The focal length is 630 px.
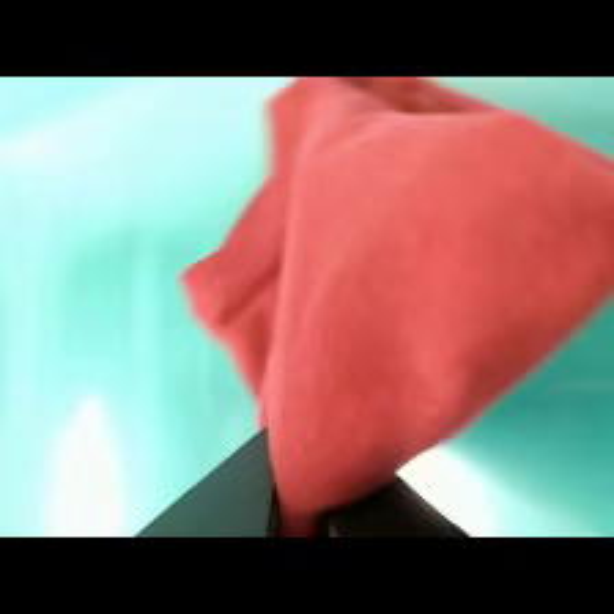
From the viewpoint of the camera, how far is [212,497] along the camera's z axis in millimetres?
121

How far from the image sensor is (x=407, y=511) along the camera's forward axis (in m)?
0.111

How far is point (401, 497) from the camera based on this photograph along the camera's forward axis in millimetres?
118

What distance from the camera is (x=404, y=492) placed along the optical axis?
118 mm

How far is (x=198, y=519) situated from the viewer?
0.361ft
